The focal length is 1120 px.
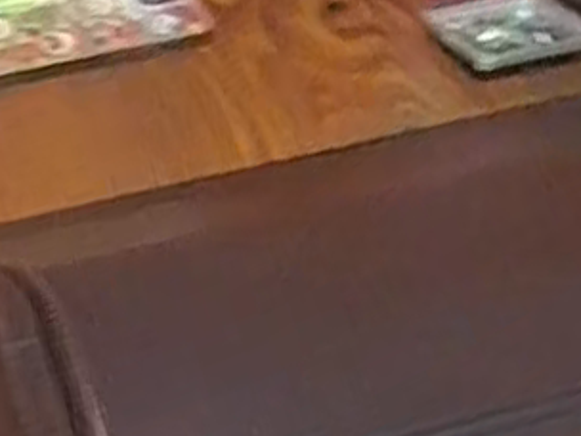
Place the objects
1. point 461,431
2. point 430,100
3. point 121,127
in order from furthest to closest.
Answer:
point 121,127 > point 430,100 > point 461,431

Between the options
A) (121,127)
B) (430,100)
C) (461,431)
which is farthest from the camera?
(121,127)

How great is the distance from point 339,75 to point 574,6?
125 mm

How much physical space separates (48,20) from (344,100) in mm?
172

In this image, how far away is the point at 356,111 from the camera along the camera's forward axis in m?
0.536

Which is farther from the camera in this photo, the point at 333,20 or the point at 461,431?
the point at 333,20

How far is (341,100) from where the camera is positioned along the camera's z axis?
544mm

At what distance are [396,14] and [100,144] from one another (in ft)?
0.570

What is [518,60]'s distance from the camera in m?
0.552

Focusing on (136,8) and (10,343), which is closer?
(10,343)

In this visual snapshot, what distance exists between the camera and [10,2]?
588mm

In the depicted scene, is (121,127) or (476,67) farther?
(121,127)

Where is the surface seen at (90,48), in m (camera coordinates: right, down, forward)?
(-0.101, -0.086, 0.560)

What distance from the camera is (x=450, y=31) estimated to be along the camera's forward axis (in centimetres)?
57.0

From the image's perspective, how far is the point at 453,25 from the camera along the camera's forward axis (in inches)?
22.62

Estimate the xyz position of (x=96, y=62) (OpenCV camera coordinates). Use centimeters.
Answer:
(-10.0, -8.1, 57.1)

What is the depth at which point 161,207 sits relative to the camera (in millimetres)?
466

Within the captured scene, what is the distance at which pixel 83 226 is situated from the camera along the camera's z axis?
1.513ft

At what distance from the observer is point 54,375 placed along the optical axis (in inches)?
14.87

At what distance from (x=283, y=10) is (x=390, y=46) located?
0.063m

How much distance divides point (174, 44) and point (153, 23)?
0.016 meters

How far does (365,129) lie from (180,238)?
12.3 centimetres

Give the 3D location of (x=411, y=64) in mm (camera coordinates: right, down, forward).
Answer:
(58, -75, 559)
